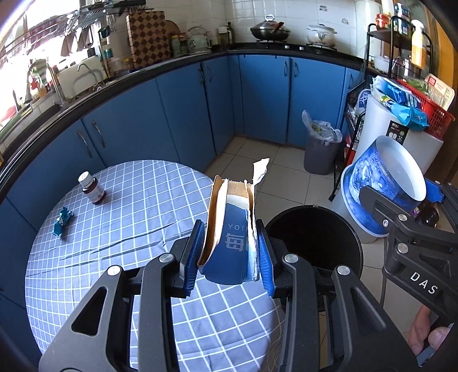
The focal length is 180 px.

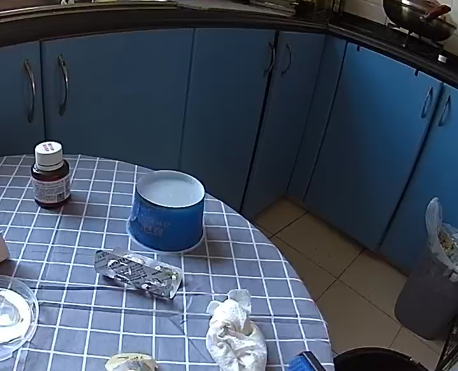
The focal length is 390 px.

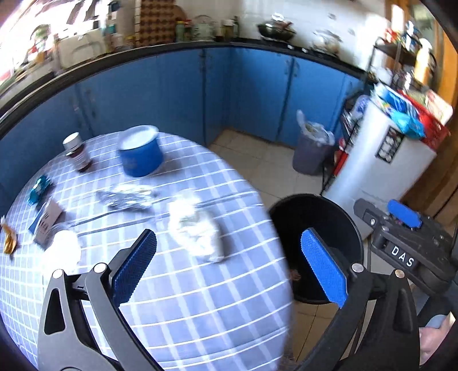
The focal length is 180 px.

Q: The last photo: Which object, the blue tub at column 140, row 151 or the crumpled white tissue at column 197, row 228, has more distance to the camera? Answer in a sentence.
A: The blue tub is more distant.
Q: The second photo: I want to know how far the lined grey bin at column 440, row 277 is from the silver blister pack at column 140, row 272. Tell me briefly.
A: 110 cm
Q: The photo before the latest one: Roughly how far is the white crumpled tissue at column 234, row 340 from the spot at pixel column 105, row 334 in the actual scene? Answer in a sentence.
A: That's roughly 11 cm.
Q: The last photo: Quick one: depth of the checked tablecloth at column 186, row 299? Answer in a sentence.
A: I'd estimate 15 cm.
